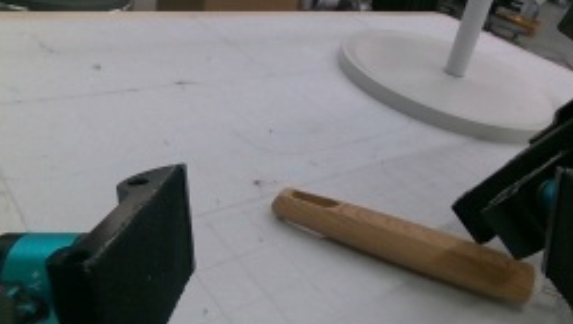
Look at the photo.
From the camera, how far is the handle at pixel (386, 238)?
Approx. 8.5 in

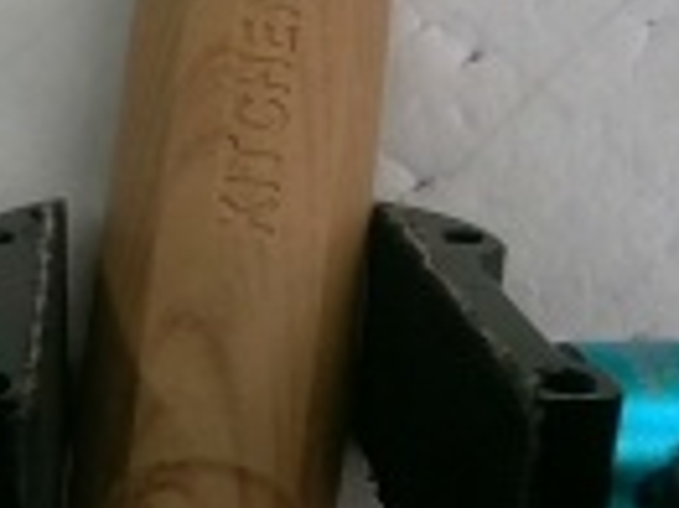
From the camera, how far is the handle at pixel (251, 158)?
Approx. 3.9 in

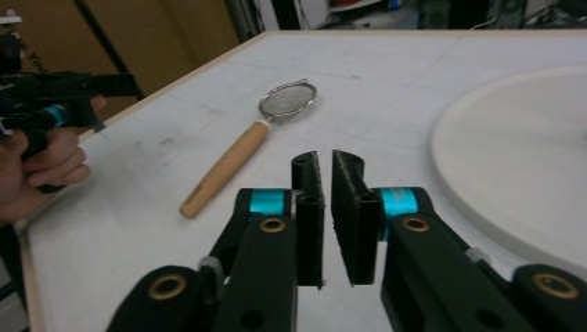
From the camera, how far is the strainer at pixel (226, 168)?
Approx. 11.0 in

